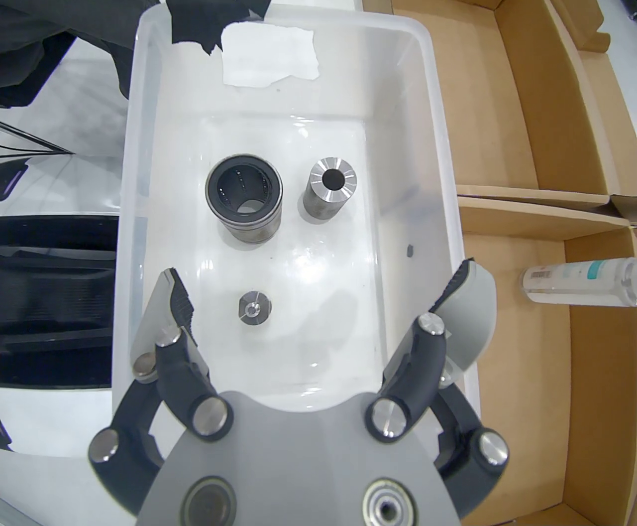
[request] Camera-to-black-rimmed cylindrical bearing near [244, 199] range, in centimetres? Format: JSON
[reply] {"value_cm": 22.1}
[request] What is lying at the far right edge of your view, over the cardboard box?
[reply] It is a white cylindrical bottle or can with a teal mark on it.
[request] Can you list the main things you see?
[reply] Three metal parts, a plastic bin, cardboard boxes, a white bottle or can, gripper fingers
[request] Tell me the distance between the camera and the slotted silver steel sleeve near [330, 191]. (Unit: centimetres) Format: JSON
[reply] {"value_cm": 18.8}
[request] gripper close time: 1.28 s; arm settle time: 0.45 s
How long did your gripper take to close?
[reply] 1.28 s
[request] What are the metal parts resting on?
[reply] The bottom of a white plastic bin
